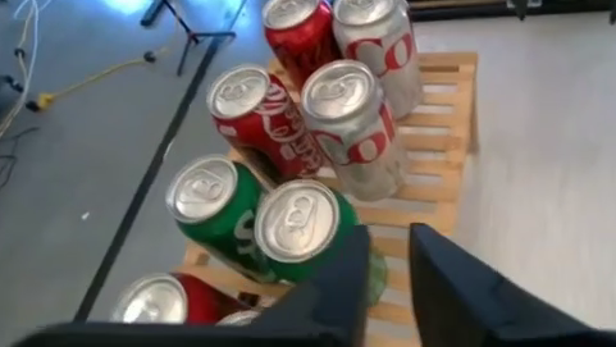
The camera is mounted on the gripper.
How distant is the spot at (574, 243) from the spot at (7, 21)?
[a] 7.1 feet [b] 13.9 feet
Answer:
b
Compute the depth of the spot at (320, 80) in camera coordinates.
[a] 1.0 feet [b] 1.7 feet
Answer:
a
From where the camera stands, is the spot at (71, 277) or the spot at (7, 21) closer?
[a] the spot at (71, 277) [b] the spot at (7, 21)
Answer:
a
Give me the range from the camera to the spot at (4, 160).
[a] 13.5 feet [b] 4.9 feet [c] 8.2 feet
Answer:
c
Please tell me whether the spot at (62, 88) or the spot at (574, 243) is farther from the camera.
[a] the spot at (574, 243) [b] the spot at (62, 88)
Answer:
b
What's the distance from my viewpoint to the spot at (101, 68)?
[a] 6.1 feet [b] 8.7 feet
Answer:
b
The spot at (62, 88) is how far from the spot at (101, 68)?
[a] 2.7 feet [b] 1.6 feet [c] 0.9 feet
Answer:
c
